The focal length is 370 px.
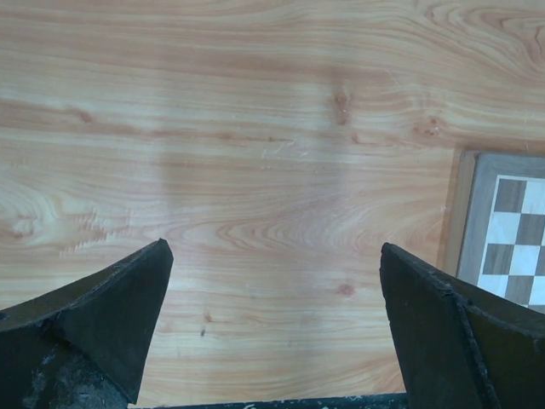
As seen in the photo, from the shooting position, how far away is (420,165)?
344 mm

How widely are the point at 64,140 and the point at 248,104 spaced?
5.83 inches

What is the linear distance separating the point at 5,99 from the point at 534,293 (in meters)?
0.499

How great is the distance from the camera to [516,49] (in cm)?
34.2

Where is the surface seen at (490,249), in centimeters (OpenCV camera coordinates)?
(20.6, 4.2, 34.3)

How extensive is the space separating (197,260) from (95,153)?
0.120 m

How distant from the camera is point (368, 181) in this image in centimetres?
33.8

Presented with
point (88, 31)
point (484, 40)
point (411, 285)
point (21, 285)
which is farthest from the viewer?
point (484, 40)

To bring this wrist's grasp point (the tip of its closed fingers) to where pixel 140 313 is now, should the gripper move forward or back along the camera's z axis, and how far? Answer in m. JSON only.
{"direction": "back", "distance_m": 0.031}

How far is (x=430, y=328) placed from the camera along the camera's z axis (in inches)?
3.97

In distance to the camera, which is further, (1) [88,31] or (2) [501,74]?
(2) [501,74]

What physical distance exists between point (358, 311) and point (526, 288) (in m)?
0.169

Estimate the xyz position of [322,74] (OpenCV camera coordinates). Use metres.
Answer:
(0.043, -0.111, 0.315)

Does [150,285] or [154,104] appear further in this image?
[154,104]

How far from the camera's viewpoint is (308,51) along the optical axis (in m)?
0.310

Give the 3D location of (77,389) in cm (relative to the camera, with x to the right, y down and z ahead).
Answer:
(-4.3, 4.1, 8.1)

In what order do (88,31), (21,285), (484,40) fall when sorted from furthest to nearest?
1. (484,40)
2. (21,285)
3. (88,31)

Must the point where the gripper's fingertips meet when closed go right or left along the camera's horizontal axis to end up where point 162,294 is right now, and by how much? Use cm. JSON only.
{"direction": "left", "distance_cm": 4.3}

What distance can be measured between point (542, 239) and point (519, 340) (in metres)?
0.360

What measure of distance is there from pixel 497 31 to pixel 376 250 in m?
0.231

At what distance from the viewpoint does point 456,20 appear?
32.7cm

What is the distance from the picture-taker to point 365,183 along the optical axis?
0.337m

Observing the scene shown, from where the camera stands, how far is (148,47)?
288 mm

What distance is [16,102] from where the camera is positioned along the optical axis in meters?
0.279

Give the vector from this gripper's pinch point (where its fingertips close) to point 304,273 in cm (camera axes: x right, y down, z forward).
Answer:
(2.9, 4.6, 19.2)

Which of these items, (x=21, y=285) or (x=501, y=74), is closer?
(x=21, y=285)

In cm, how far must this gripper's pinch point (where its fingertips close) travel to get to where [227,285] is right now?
19.4
